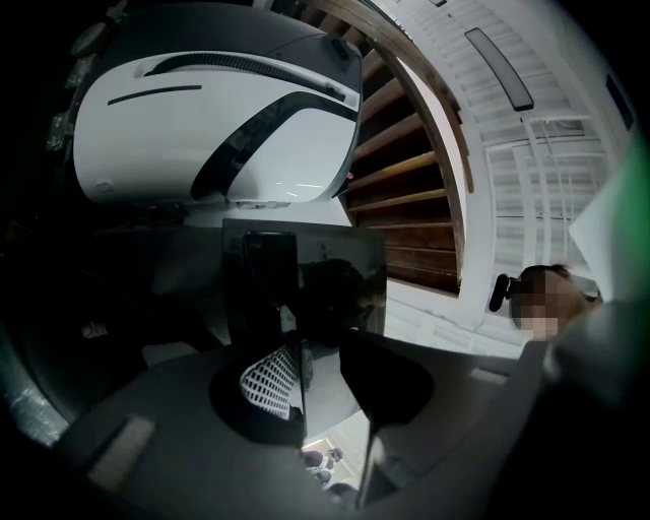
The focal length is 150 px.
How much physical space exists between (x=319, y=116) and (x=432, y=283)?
1826mm

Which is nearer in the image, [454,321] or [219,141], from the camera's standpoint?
[219,141]

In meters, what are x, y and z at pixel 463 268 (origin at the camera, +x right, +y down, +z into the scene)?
(1.302, 0.123, 1.133)

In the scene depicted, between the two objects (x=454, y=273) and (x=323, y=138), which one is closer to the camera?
(x=323, y=138)

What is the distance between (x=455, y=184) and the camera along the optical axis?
907 millimetres

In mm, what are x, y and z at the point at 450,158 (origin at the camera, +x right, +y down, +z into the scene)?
(1024, -780, 905)

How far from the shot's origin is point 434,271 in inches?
55.47

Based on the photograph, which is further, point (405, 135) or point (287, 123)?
point (405, 135)

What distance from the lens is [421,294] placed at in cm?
151.1

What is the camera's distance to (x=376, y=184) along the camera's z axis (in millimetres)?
1483

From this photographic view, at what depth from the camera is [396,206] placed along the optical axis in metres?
1.47

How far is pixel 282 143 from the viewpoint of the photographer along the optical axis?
1.094 ft

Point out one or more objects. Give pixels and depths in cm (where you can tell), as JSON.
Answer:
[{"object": "wooden staircase", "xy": [406, 193], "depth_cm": 118.9}, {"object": "white rounded appliance", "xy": [223, 122]}]

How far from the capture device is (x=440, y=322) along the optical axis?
1.32 m

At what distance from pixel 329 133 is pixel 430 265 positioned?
1.62 m

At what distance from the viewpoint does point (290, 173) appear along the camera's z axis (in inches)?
15.46

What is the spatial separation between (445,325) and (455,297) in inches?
13.10

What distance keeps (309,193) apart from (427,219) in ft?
3.94
